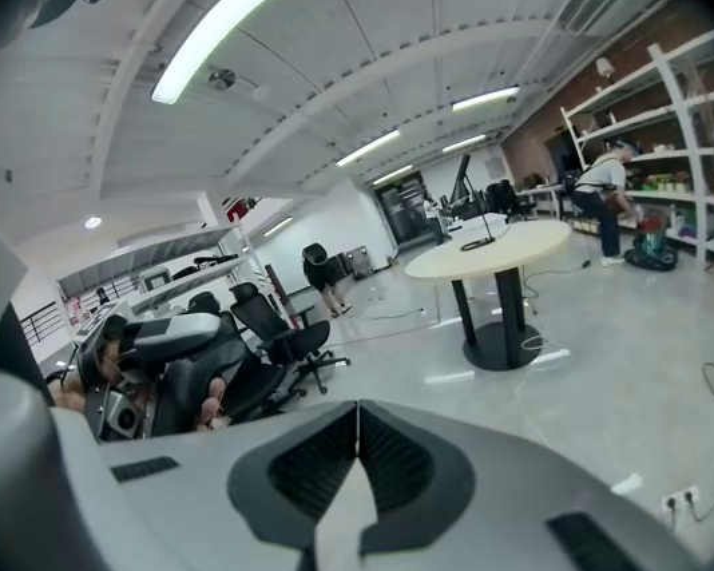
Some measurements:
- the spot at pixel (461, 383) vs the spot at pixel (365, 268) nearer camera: the spot at pixel (461, 383)
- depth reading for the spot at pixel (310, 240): 5.59 m
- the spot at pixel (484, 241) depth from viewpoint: 1.00 m
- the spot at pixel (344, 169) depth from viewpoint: 4.35 m
